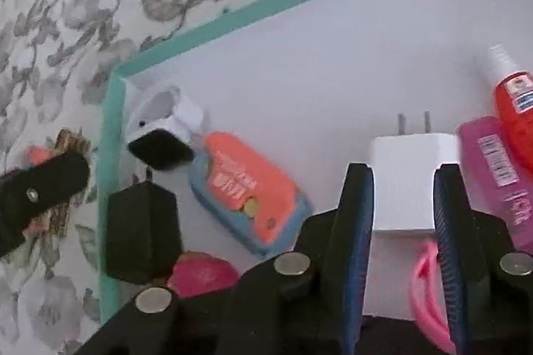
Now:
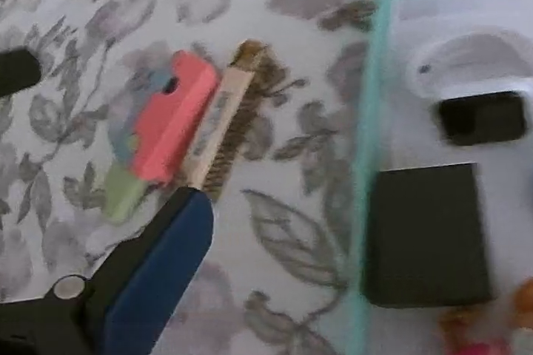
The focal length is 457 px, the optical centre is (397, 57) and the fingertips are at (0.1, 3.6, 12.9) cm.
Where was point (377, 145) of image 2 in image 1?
[111, 178]
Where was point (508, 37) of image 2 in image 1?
[172, 89]
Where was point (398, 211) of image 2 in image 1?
[113, 219]
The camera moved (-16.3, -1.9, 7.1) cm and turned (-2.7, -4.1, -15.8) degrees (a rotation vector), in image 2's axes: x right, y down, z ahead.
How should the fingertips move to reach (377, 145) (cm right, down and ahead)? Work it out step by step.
Same point in image 1: (111, 178)
Lens distortion: too large to triangulate
Depth by eye ≈ 18.2 cm
Right of the camera = (x - centre x) × depth / focal length = (377 - 397) × 18.2 / 457 = -0.8 cm
Down from the camera = (y - centre y) × depth / focal length = (145 - 57) × 18.2 / 457 = 3.5 cm
From the fingertips = (right, down, depth) - fingertips = (-0.8, 3.5, 18.2) - (0.1, 3.6, 12.9) = (-0.9, -0.1, 5.3) cm
Between the fingers? no
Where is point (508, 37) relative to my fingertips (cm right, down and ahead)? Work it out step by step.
Same point in image 1: (172, 89)
Lens distortion: too large to triangulate
Depth by eye ≈ 18.9 cm
Right of the camera = (x - centre x) × depth / focal length = (508 - 397) × 18.9 / 457 = 4.6 cm
Down from the camera = (y - centre y) × depth / focal length = (37 - 57) × 18.9 / 457 = -0.8 cm
From the fingertips = (right, down, depth) - fingertips = (4.6, -0.8, 18.9) - (0.1, 3.6, 12.9) = (4.5, -4.4, 6.0) cm
Between the fingers? no
